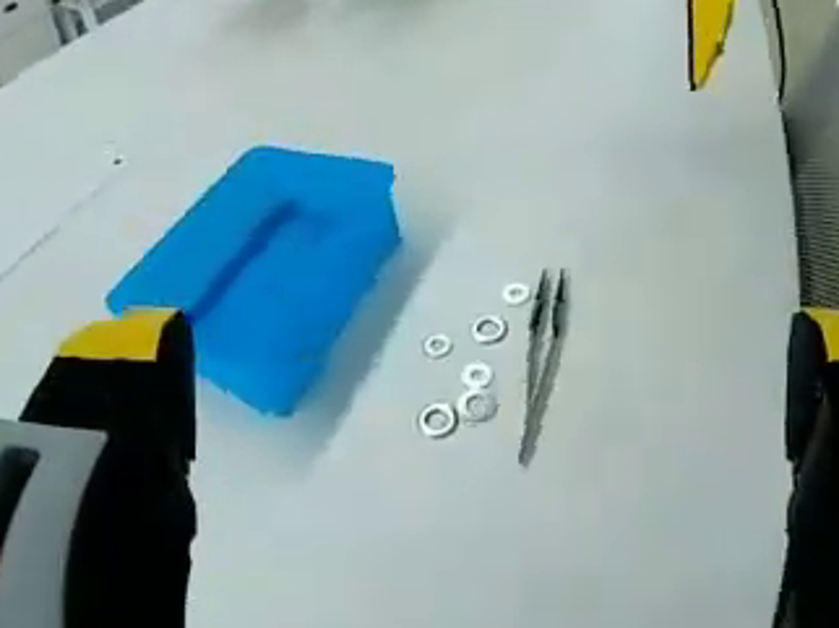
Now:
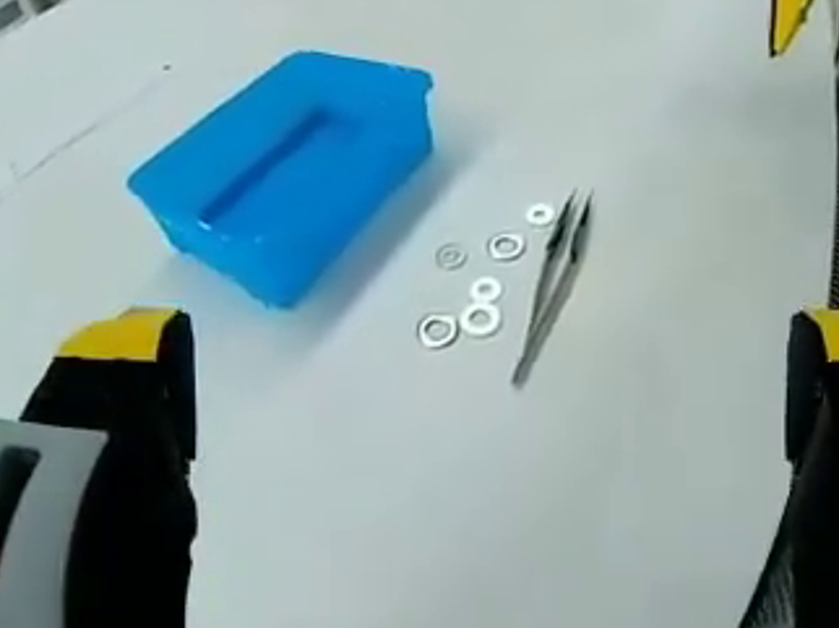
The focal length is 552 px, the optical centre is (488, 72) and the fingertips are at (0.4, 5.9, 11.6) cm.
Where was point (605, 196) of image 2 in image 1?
[576, 268]
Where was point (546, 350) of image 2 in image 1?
[544, 427]
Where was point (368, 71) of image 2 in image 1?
[328, 166]
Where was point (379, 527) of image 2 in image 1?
[404, 608]
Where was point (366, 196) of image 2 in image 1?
[343, 294]
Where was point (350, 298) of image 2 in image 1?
[345, 399]
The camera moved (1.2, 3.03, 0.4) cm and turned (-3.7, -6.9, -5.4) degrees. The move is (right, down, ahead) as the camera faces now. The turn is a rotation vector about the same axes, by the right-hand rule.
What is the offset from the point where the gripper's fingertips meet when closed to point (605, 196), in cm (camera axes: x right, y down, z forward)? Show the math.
In image 1: (576, 268)
Lens distortion: too large to triangulate
Estimated depth ≈ 30.3 cm
Right of the camera ≈ 6.7 cm
Down from the camera ≈ 7.0 cm
Offset = (right, down, depth) - fingertips = (6.7, 7.0, 30.3) - (0.4, 5.9, 11.6) = (6.3, 1.1, 18.7) cm
If I closed now, would that point be between the fingertips? no
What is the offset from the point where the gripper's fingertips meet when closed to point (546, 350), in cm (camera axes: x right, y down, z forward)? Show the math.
In image 1: (544, 427)
Lens distortion: too large to triangulate
Estimated depth ≈ 22.0 cm
Right of the camera ≈ 2.6 cm
Down from the camera ≈ 12.2 cm
Offset = (right, down, depth) - fingertips = (2.6, 12.2, 22.0) - (0.4, 5.9, 11.6) = (2.2, 6.3, 10.4) cm
If I closed now, would that point be between the fingertips? no
